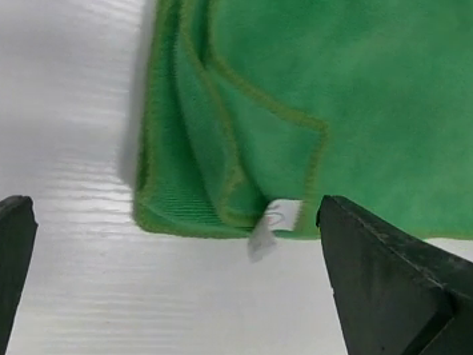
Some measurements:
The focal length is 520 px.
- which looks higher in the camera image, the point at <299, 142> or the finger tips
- The point at <299, 142> is higher in the camera image.
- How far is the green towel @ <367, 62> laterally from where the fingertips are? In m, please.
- Should be 0.086 metres right.
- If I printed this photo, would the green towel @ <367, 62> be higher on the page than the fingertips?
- Yes.
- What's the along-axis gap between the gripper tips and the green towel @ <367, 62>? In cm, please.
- About 10.3 centimetres along the axis.
